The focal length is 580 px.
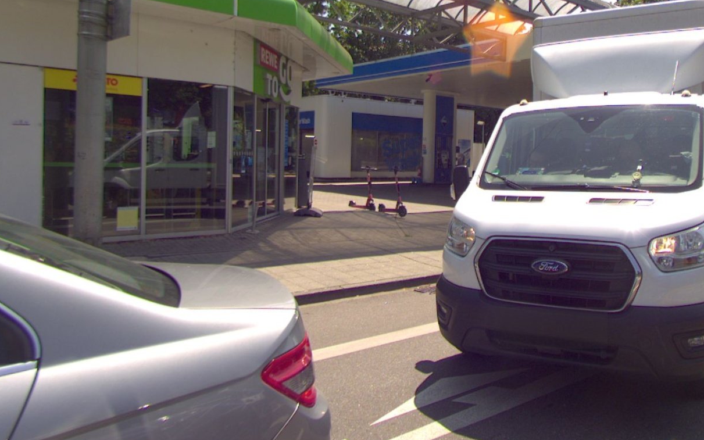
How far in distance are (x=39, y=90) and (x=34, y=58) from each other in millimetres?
411

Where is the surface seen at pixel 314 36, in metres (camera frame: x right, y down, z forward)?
(-0.66, -3.10, 10.04)

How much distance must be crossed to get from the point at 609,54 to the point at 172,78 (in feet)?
21.3

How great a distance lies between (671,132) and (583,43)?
1309 millimetres

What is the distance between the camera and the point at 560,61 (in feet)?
19.3

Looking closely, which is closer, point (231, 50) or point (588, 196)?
point (588, 196)

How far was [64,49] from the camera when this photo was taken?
8290mm

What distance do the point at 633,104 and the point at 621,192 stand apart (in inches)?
44.3

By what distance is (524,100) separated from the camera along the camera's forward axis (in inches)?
220

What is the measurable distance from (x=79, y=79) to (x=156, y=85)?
179 centimetres

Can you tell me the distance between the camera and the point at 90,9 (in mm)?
7253

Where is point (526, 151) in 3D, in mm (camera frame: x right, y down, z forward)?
(1769, -661, 5660)

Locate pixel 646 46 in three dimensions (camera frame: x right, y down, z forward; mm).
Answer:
(2970, -1680, 5443)

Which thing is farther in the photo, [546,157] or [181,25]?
[181,25]

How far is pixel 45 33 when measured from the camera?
8145 millimetres

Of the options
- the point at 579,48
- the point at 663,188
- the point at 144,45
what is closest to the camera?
the point at 663,188

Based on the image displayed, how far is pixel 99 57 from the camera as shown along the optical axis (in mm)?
7355

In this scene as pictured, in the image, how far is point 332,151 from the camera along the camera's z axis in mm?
31355

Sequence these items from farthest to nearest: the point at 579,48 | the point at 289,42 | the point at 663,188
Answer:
1. the point at 289,42
2. the point at 579,48
3. the point at 663,188

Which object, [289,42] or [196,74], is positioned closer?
[196,74]

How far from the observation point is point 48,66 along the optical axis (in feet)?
27.2

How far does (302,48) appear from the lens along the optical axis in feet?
36.3

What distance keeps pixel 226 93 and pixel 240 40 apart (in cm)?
98
